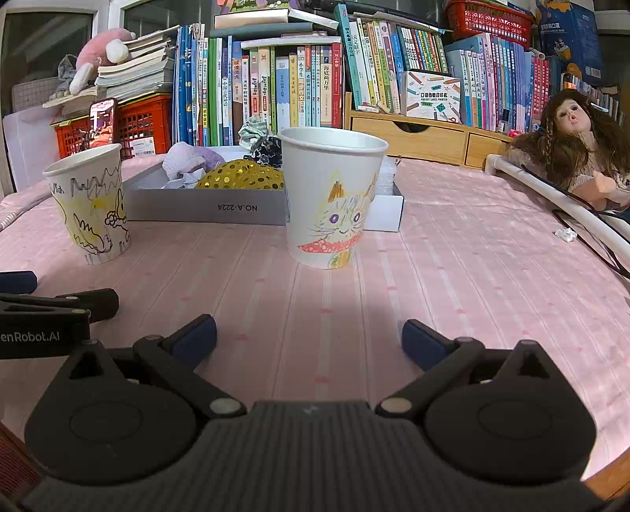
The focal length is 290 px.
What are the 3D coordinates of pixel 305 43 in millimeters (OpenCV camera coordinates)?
(-12, -402, 470)

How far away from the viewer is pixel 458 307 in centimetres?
17.1

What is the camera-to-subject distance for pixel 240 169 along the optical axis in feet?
0.972

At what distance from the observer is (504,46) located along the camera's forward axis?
0.416 m

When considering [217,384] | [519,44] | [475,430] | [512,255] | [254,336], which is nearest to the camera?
[475,430]

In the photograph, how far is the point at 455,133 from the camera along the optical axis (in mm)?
498

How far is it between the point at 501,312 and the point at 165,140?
63.0 cm

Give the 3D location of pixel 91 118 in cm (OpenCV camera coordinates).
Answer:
(-47.1, -28.2, 45.0)

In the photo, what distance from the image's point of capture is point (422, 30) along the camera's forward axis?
46.2cm

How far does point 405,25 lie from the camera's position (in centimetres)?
46.2

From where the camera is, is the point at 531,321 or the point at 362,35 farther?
the point at 362,35

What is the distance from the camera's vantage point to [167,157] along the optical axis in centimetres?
32.6

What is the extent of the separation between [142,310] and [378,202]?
0.655 ft

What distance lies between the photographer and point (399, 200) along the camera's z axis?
0.798 ft

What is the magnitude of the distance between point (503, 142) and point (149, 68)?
743 millimetres

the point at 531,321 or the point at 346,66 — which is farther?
the point at 346,66

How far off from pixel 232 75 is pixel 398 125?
1.145ft

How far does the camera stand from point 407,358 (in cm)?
13.9

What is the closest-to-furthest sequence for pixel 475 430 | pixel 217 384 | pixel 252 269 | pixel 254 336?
pixel 475 430
pixel 217 384
pixel 254 336
pixel 252 269

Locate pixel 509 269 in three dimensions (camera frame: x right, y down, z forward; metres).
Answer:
(0.167, 0.016, 0.207)

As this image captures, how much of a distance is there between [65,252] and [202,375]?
0.216 metres

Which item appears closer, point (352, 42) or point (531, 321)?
point (531, 321)

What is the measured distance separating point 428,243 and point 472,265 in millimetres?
44
